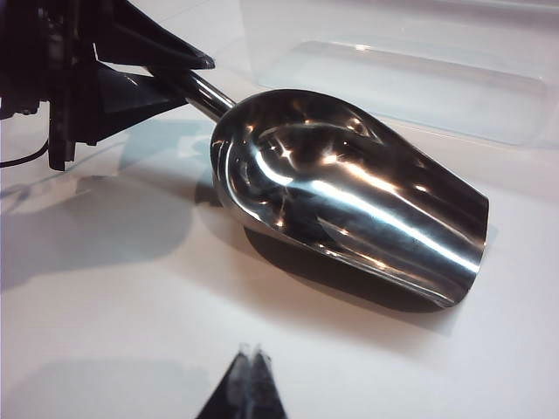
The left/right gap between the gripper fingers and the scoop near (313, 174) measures 2.6 cm to the right.
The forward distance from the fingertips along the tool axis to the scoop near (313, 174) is 13.6 cm.
